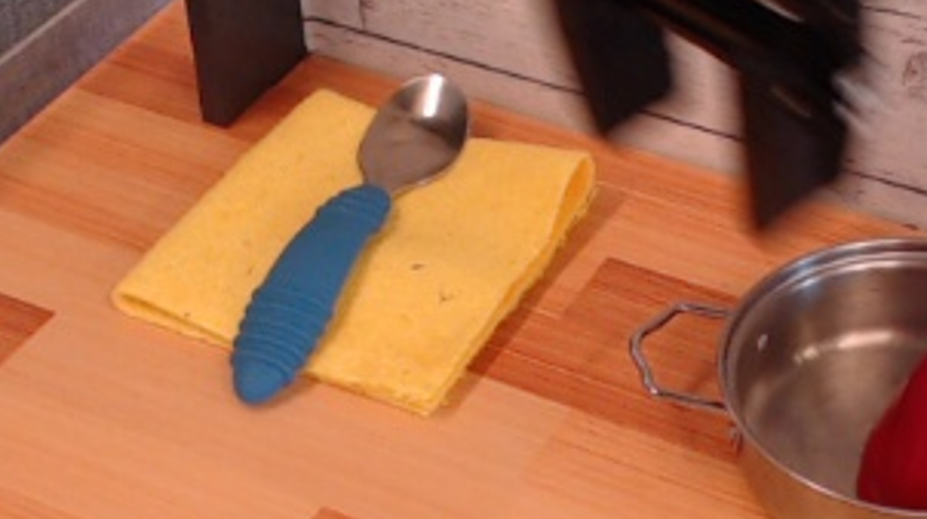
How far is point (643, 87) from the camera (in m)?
0.452
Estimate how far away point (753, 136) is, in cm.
39.6
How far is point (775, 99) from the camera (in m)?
0.382
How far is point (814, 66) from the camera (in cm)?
38.0
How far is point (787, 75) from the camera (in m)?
0.379
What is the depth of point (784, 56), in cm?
37.8
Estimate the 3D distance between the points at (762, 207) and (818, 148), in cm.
1.8
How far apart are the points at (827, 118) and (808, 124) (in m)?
0.019
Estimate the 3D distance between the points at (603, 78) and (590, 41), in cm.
1.1
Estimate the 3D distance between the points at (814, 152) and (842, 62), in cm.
3.7
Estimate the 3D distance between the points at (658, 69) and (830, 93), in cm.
8.1
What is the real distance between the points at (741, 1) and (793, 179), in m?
0.040
